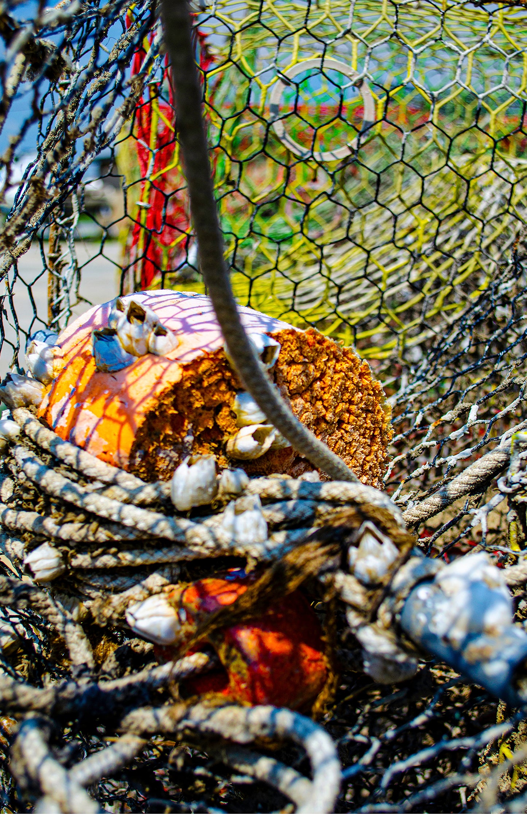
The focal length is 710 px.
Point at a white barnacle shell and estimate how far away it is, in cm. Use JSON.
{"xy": [371, 555], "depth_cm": 24.4}
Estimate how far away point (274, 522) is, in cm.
27.6
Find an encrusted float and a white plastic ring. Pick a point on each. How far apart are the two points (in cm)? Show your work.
Encrusted float: at (197, 393), depth ≈ 30.7 cm
White plastic ring: at (280, 122), depth ≈ 54.3 cm
Gap in the image plane ≈ 21.7 cm
Depth gap = 54.3 − 30.7 = 23.6 cm
Total distance = √(gap in the image plane² + depth gap²) = √(21.7² + 23.6²) = 32.1 cm
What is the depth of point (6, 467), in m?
0.331
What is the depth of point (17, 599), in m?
0.279
